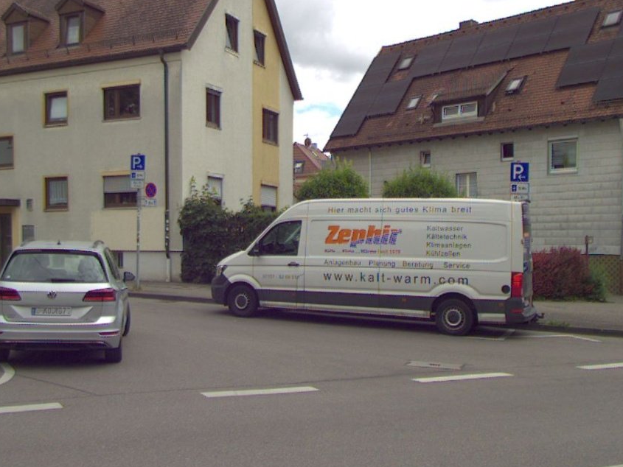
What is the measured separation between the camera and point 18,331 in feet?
27.5

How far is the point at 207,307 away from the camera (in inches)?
625

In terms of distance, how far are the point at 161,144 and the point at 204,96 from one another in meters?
3.40

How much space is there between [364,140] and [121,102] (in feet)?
48.2

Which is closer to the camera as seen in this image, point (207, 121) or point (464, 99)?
point (207, 121)

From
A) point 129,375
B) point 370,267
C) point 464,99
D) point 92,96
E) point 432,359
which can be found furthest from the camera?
point 464,99

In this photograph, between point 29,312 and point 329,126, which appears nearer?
point 29,312

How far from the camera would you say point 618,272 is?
27429mm

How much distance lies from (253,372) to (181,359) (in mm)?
1253

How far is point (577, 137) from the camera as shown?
1120 inches

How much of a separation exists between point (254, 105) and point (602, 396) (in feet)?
68.0

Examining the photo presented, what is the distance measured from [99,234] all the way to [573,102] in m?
18.2

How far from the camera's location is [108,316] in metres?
8.78

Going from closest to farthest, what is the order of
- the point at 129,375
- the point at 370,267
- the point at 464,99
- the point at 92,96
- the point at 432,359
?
the point at 129,375 → the point at 432,359 → the point at 370,267 → the point at 92,96 → the point at 464,99

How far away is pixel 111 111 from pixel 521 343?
15.6 meters

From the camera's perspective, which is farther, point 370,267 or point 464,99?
point 464,99

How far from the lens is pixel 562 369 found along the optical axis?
9.84 m

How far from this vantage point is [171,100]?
2219 centimetres

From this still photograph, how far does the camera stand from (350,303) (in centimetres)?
1466

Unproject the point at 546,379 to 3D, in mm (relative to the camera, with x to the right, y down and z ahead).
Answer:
(2832, 1711, 9094)

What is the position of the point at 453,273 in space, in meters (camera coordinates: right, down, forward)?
(2.62, 0.73, 13.91)

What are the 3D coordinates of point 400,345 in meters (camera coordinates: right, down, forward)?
(1.38, 1.71, 11.59)

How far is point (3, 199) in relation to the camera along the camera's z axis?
24.8m
